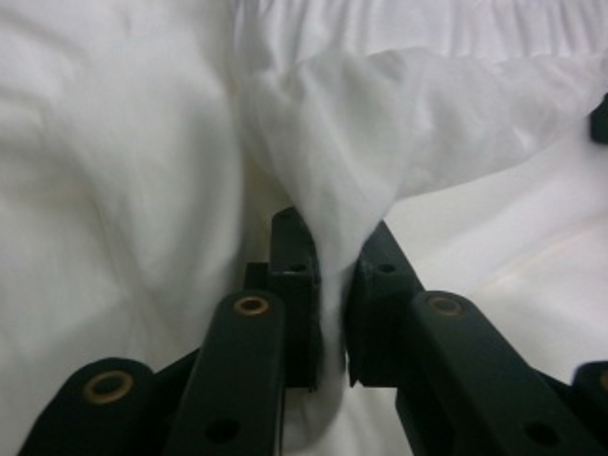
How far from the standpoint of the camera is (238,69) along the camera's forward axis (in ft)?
0.446

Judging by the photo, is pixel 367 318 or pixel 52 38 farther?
pixel 52 38

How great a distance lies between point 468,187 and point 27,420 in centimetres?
15.2

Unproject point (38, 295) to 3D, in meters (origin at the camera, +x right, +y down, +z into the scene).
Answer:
(-0.060, 0.015, 0.091)

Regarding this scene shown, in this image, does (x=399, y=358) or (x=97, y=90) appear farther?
(x=97, y=90)

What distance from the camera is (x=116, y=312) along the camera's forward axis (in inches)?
3.71

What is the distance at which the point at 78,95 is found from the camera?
11.7 centimetres

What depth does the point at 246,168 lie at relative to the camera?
0.116 meters

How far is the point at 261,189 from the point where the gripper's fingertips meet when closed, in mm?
25

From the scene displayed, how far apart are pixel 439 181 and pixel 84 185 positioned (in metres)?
0.110

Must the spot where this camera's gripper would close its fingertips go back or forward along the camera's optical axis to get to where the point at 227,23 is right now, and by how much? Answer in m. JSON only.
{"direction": "forward", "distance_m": 0.034}

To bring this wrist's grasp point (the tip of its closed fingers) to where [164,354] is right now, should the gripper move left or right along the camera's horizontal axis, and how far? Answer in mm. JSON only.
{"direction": "left", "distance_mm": 37}

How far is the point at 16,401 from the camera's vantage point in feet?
0.323

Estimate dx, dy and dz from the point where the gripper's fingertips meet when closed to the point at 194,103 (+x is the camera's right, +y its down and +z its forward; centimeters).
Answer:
(-3.8, -4.6, 1.2)

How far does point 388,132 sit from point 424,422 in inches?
2.72

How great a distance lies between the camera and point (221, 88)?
13.1cm

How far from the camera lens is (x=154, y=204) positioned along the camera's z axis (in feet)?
0.346

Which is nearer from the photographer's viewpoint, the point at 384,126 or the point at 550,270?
the point at 384,126

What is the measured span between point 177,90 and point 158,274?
0.063m

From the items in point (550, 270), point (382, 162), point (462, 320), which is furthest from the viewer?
point (550, 270)

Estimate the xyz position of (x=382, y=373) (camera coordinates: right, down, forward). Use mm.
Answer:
(16, 29, 83)

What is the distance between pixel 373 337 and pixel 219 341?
0.102 ft

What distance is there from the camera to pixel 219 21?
14.8cm

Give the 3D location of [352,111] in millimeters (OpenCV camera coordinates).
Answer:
(13, -31, 110)

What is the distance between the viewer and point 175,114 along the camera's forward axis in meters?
0.123

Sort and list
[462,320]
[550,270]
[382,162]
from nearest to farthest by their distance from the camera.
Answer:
[462,320] → [382,162] → [550,270]

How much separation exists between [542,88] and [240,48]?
0.367 ft
